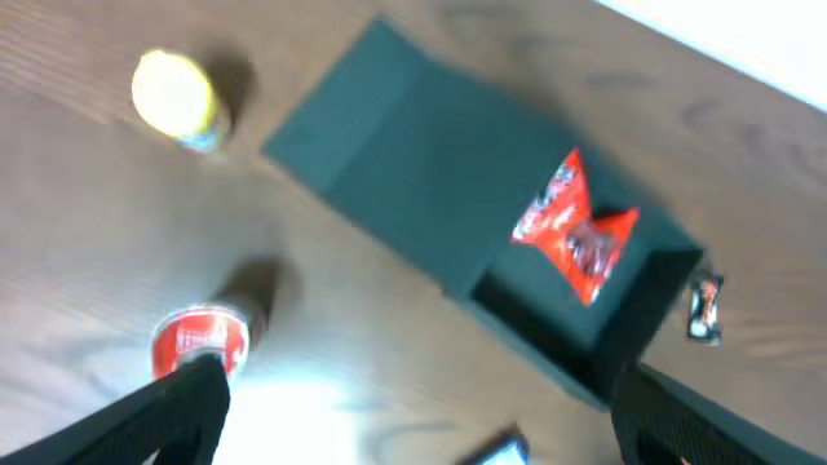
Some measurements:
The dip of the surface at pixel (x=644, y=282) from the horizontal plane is 89°.
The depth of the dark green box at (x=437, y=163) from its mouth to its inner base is 0.07 m.
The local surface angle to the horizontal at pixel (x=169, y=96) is 19°.
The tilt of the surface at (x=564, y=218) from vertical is 68°.
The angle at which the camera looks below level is 79°.
